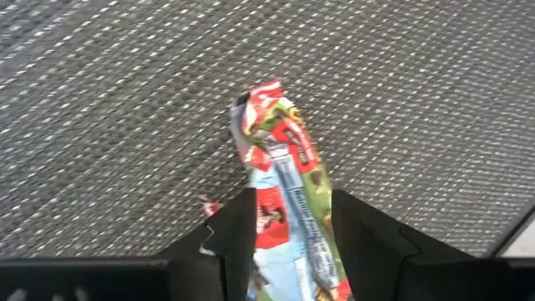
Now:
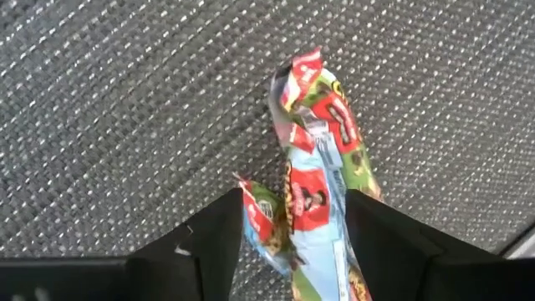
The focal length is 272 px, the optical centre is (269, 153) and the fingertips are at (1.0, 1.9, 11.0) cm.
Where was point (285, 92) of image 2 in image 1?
[244, 118]
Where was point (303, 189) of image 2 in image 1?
[262, 207]
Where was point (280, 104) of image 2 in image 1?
[241, 129]
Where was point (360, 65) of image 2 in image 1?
[318, 94]
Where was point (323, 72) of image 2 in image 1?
[281, 99]
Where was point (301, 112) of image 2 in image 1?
[260, 135]
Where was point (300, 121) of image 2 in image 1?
[262, 145]
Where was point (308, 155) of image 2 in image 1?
[264, 174]
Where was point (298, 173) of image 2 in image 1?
[257, 192]
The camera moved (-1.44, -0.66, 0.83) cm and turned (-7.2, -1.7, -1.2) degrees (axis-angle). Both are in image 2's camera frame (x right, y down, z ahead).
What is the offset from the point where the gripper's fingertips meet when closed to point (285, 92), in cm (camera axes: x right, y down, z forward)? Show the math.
Same point in image 1: (244, 118)
Lens distortion: small
Corrected for the turn = (244, 118) rotated by (7.2, 1.7, 1.2) degrees = (253, 82)
Shift in x = 253 - 285 = -32 px
Pixels from centre = 253 - 269 = -16 px
Depth = (focal length · move right - pixels from centre · move ahead) / shift = (272 · (-1.44) - (-16) · 0.83) / (-32) = (-391.68 - (-13.28)) / (-32) = -378.4 / (-32) = 11.8 cm
Right of the camera = (x - centre x) · depth / focal length = (285 - 269) · 11.8 / 272 = 0.7 cm
Down from the camera = (y - centre y) · depth / focal length = (92 - 153) · 11.8 / 272 = -2.6 cm
Offset = (right, down, depth) - fingertips = (0.7, -2.6, 11.8) - (1.0, 1.9, 11.0) = (-0.3, -4.5, 0.8) cm
Between the fingers? no
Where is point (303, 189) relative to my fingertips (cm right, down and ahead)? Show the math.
Same point in image 1: (262, 207)
Lens distortion: small
Corrected for the turn = (262, 207) rotated by (7.2, 1.7, 1.2) degrees = (269, 172)
Shift in x = 269 - 303 = -34 px
Pixels from centre = 269 - 269 = 0 px
Depth = (focal length · move right - pixels from centre · move ahead) / shift = (272 · (-1.44) - 0 · 0.83) / (-34) = (-391.68 - 0) / (-34) = -391.68 / (-34) = 11.5 cm
Right of the camera = (x - centre x) · depth / focal length = (303 - 269) · 11.5 / 272 = 1.4 cm
Down from the camera = (y - centre y) · depth / focal length = (189 - 153) · 11.5 / 272 = 1.5 cm
Offset = (right, down, depth) - fingertips = (1.4, 1.5, 11.5) - (1.0, 1.9, 11.0) = (0.4, -0.4, 0.5) cm
Between the fingers? maybe
